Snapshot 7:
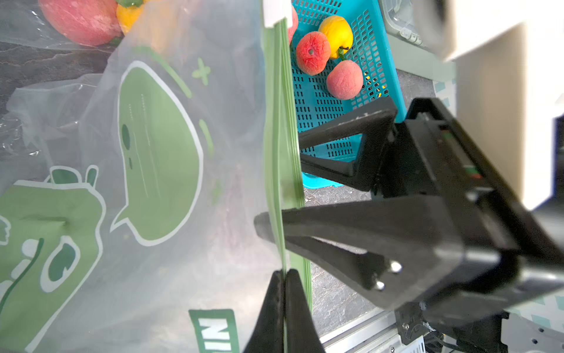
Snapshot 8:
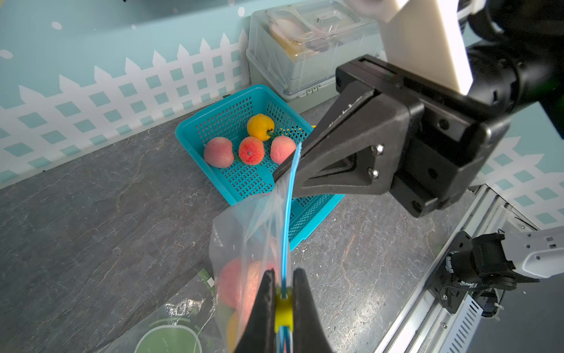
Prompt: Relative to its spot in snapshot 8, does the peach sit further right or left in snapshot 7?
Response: right

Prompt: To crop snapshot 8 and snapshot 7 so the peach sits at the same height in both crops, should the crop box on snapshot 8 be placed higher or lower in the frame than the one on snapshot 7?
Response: lower

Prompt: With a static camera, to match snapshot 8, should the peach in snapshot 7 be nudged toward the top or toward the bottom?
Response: toward the bottom

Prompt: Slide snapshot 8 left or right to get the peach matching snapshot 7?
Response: right

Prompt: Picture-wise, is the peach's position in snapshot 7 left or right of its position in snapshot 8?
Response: right

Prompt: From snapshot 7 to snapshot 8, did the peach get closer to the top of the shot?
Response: no

